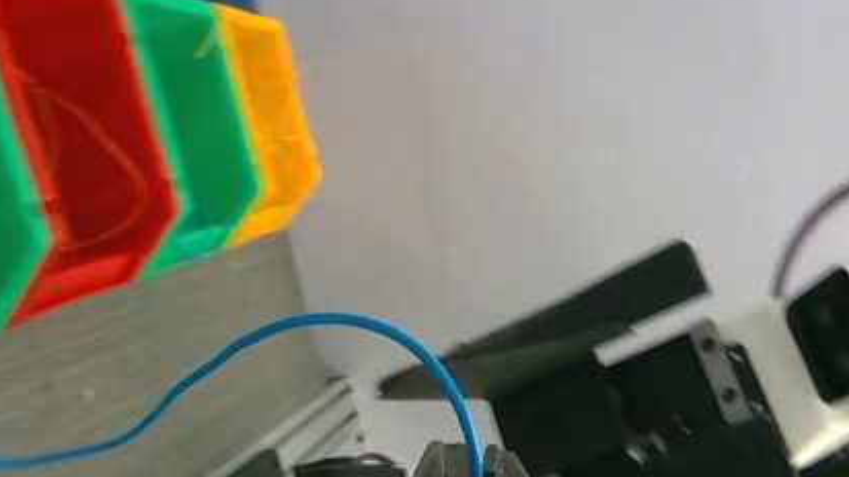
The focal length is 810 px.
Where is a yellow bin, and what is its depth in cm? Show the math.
Position in the image: (253, 38)
Edges: (264, 17), (275, 230)
Span in the image = √((275 − 264)² + (230 − 17)²) = 213 px
Actual span ≈ 18.0 cm
Depth = focal length × actual span ÷ span in the image = 810 × 18.0 ÷ 213 = 68.5 cm
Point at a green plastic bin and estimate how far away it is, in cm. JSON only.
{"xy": [186, 68], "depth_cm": 59.7}
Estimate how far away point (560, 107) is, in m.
0.817
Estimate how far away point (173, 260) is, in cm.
56.8
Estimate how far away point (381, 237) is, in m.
0.876
